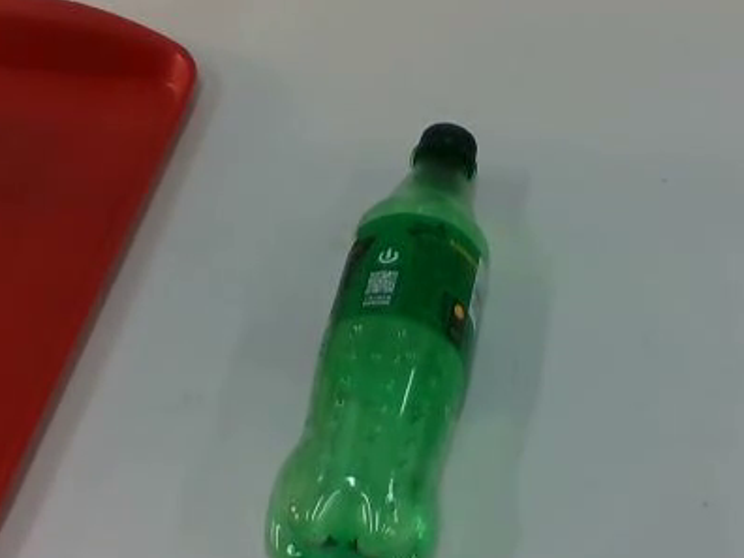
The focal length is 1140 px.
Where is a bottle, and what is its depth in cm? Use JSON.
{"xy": [356, 489], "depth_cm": 41.2}
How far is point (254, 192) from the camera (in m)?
0.590
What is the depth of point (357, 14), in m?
0.694
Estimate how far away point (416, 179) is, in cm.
52.4
